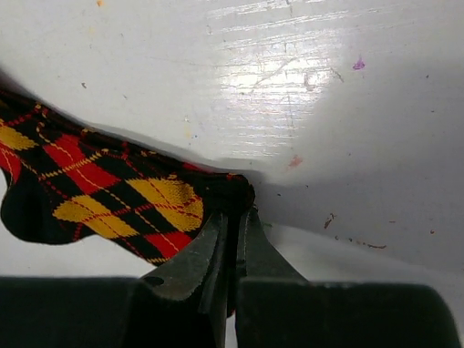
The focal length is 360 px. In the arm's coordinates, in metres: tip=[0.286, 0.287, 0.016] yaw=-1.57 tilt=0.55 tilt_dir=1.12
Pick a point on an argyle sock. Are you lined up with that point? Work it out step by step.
Argyle sock: pixel (81, 182)
Where the gripper would land: (245, 204)
Offset right in the image: about -0.095 m
Offset up in the image: about -0.015 m, after correcting for the viewing angle (in raw pixels, the point is above the landing spot)
Image right, in the arm's axes = (cos(yaw), sin(yaw)) = (cos(-1.57), sin(-1.57)) = (0.001, -1.000)
Image up, in the arm's axes = (-sin(yaw), cos(yaw)) = (1.000, 0.001)
Move = offset right * image right + offset up * image up = -0.095 * (0.001, -1.000) + (-0.015) * (1.000, 0.001) = (-0.015, 0.095) m
Target = tip + move = (0.286, 0.287) + (-0.015, 0.095) = (0.271, 0.382) m
Length of the move = sqrt((-0.015)^2 + 0.095^2) = 0.096 m
Lined up (within 0.02 m)? 0.096 >= 0.02, so no
